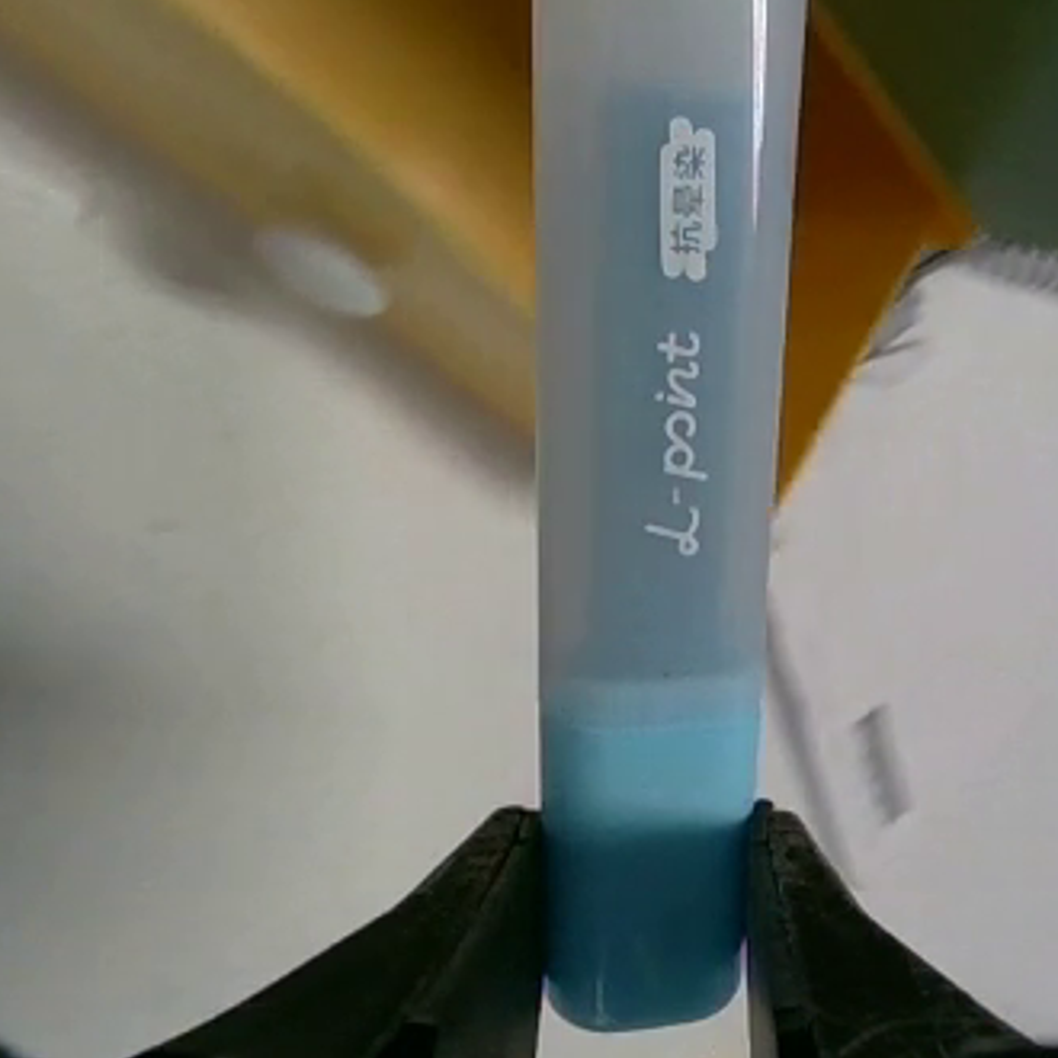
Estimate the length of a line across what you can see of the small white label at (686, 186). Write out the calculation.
Actual span ≈ 1.4 cm
Opposite edges: (684, 116), (689, 280)
Span in the image = √((689 - 684)² + (280 - 116)²) = 164 px
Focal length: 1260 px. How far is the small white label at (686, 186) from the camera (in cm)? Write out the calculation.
Depth = focal length · actual span / span in the image = 1260 · 1.4 / 164 = 10.8 cm
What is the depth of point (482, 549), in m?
0.28
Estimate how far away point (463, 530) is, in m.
0.28
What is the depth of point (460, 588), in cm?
28.3
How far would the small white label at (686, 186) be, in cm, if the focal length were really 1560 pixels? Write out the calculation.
Depth = focal length · actual span / span in the image = 1560 · 1.4 / 164 = 13.3 cm
